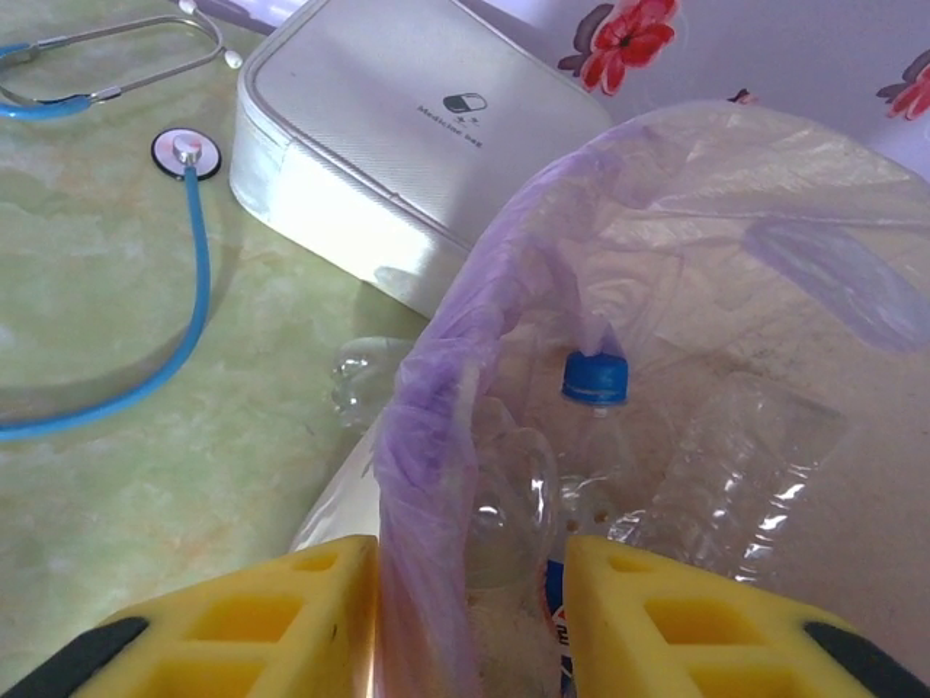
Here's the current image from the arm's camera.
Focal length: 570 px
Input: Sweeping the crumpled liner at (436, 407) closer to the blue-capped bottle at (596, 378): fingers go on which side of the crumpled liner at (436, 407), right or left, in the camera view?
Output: left
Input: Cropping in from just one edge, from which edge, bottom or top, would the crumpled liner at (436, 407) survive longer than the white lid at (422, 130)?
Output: top
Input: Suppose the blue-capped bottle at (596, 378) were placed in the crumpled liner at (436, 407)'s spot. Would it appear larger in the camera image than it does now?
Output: yes
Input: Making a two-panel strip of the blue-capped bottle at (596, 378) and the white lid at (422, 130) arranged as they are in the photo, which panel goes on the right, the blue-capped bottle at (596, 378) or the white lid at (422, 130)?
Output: the blue-capped bottle
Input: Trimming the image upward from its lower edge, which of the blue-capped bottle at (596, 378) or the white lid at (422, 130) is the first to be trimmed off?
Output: the blue-capped bottle
